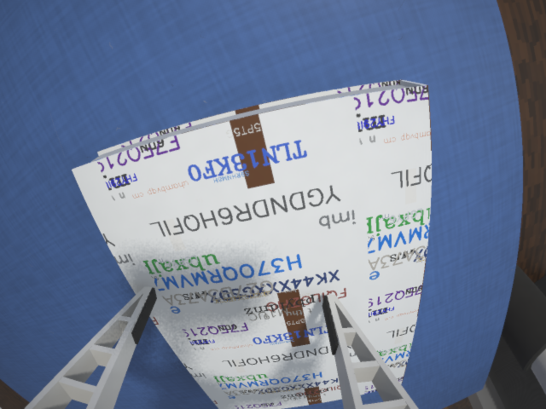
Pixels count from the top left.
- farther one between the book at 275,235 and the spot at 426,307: The spot at 426,307.
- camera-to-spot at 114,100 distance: 12.4cm.
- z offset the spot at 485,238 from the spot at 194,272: 3.3cm.
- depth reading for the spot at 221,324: 15.5cm.
